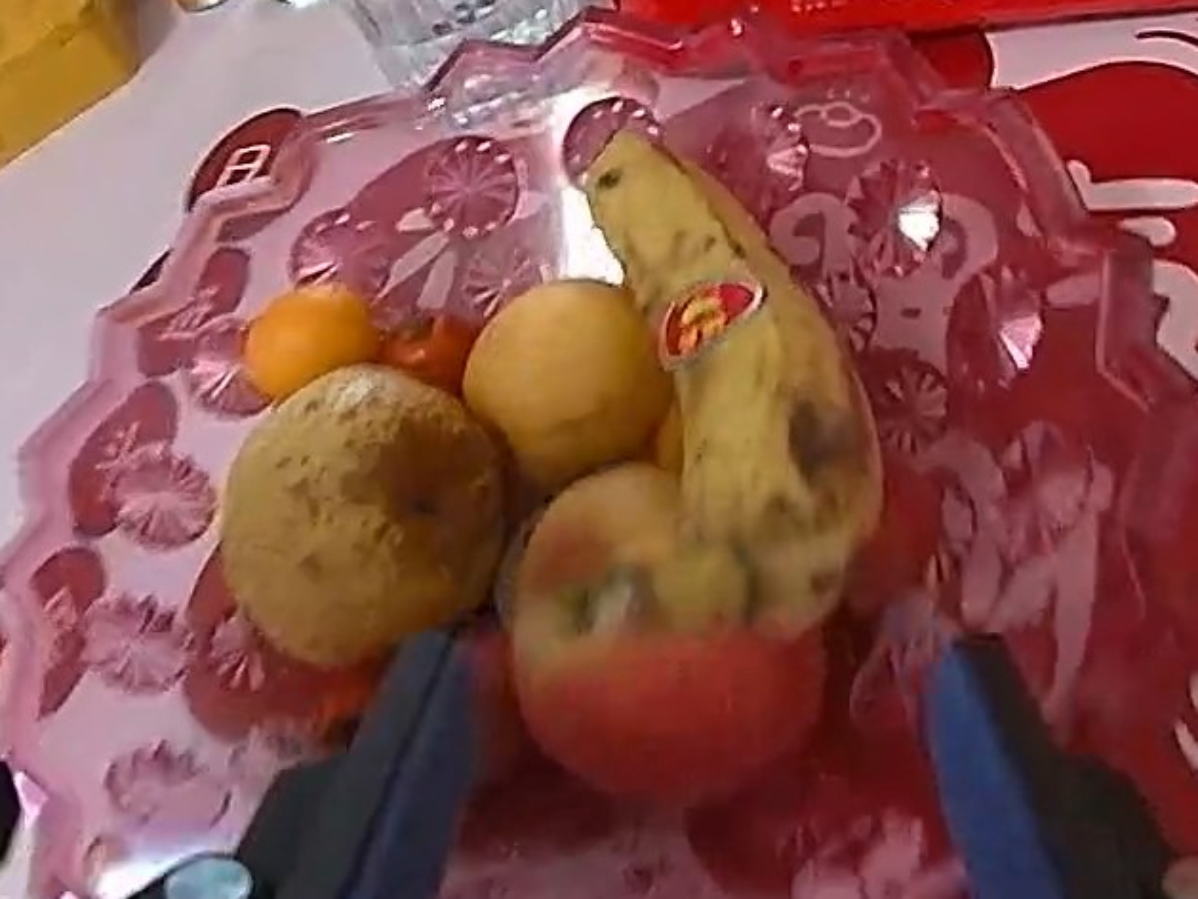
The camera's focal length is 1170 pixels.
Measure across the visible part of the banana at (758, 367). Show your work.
Real size ≈ 3.2 cm
Opposite edges: (676, 392), (841, 343)
Apparent size = √((841 - 676)² + (392 - 343)²) = 172 px
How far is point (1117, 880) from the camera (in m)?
0.080
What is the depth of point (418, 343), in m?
0.287
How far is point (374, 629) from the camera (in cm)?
23.9
